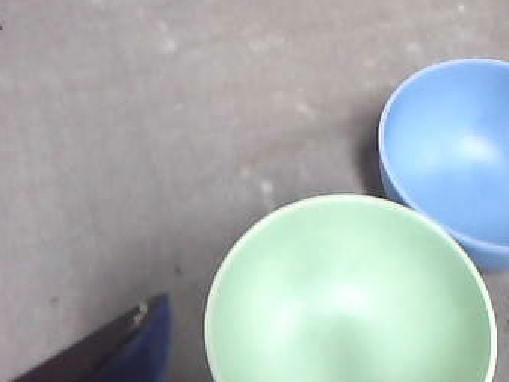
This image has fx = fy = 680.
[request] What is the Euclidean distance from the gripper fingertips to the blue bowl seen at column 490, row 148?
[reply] 38 cm
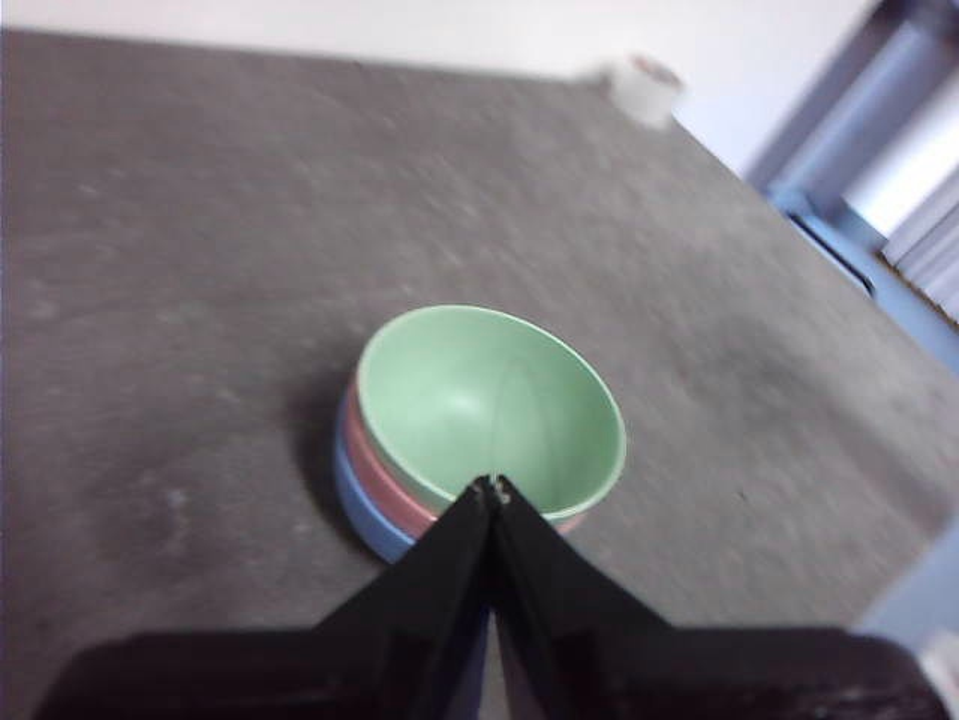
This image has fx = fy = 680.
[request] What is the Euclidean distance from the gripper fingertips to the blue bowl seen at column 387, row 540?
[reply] 23 cm
